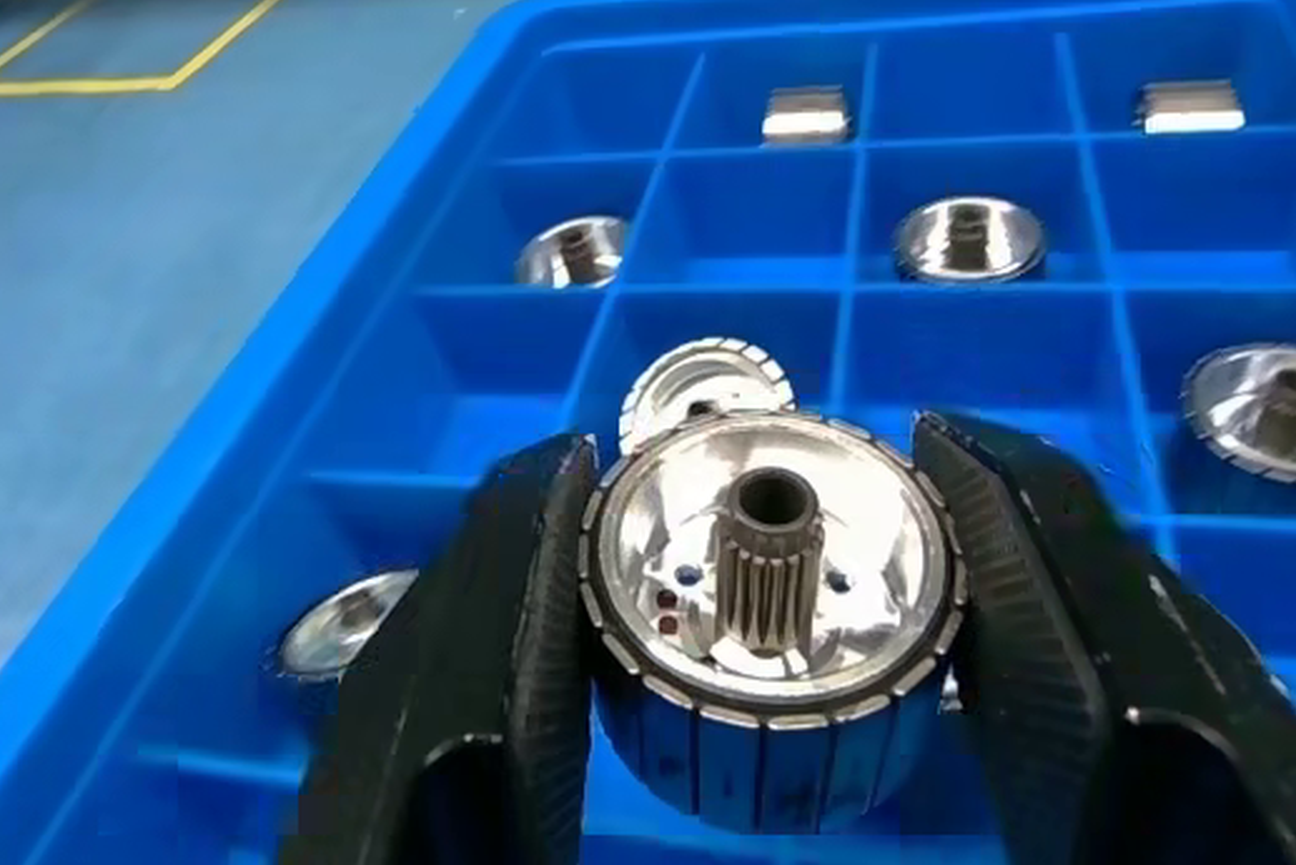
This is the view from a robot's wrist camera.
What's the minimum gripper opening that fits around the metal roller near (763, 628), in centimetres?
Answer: About 3 cm.
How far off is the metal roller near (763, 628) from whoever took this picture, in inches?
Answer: About 3 in.
